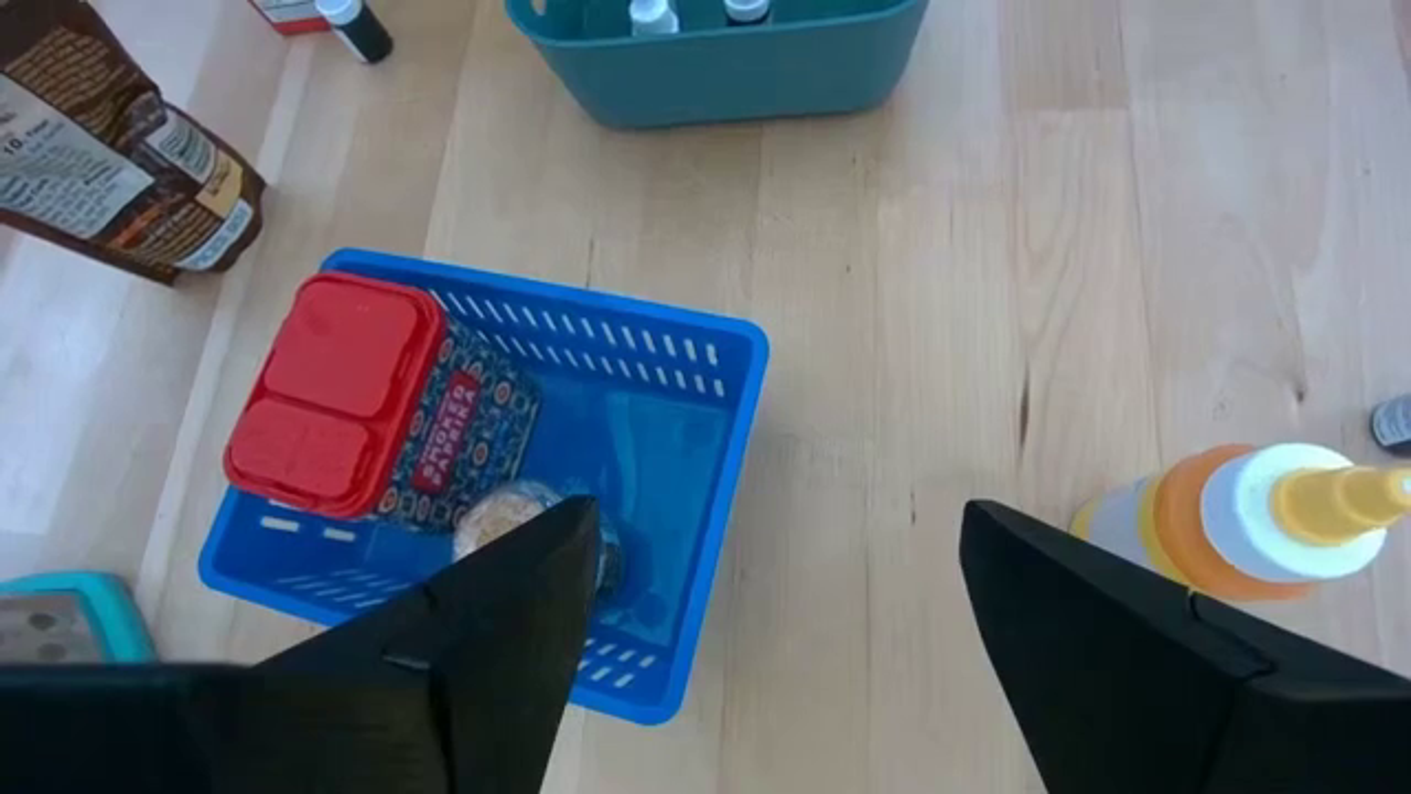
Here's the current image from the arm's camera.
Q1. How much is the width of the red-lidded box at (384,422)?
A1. about 87 millimetres

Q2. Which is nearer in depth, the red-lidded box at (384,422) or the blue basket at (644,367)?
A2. the red-lidded box

